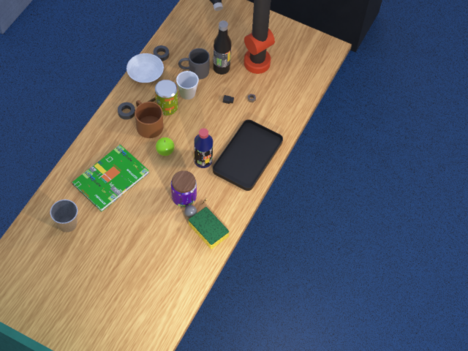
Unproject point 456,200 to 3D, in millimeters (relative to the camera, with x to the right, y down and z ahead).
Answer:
(948, 107, 3596)

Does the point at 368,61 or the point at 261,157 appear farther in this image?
the point at 368,61

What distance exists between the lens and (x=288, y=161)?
3.663 meters

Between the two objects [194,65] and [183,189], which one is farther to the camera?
[194,65]

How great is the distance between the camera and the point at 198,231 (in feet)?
8.533

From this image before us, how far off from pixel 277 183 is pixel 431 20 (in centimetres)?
121.1

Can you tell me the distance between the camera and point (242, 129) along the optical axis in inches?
111.61

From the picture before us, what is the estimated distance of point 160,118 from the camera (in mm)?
2748

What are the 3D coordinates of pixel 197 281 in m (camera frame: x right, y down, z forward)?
(-0.109, 0.319, 2.551)

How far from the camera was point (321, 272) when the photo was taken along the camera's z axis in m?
3.400

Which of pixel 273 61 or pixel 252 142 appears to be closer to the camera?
pixel 252 142

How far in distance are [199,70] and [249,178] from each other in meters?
0.435

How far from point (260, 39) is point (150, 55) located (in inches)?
15.90

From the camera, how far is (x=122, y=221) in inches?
104.09

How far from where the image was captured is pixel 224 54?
2858mm

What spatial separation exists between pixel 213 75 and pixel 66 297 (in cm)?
93.8

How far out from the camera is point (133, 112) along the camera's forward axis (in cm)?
283.3

